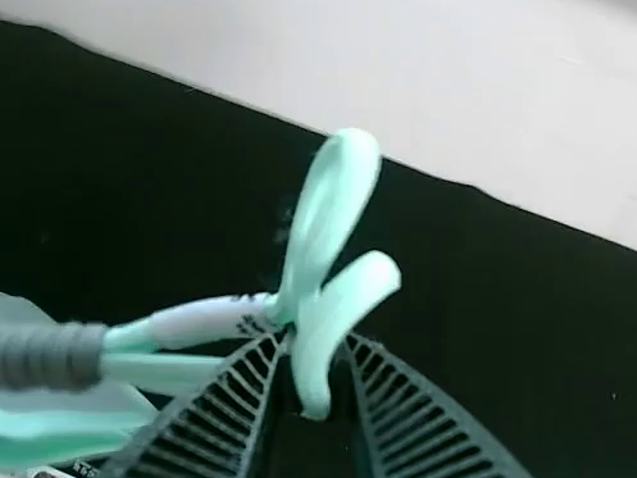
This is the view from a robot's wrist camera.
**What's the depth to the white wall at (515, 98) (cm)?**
I'd estimate 54cm.

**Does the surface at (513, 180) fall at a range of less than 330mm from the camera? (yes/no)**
No.

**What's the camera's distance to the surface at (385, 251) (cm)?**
The depth is 51cm.

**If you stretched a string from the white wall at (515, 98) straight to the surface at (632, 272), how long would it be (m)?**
Roughly 0.20m in a straight line.

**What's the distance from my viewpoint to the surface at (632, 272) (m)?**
0.55m from the camera.

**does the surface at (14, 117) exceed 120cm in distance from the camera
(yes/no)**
No.

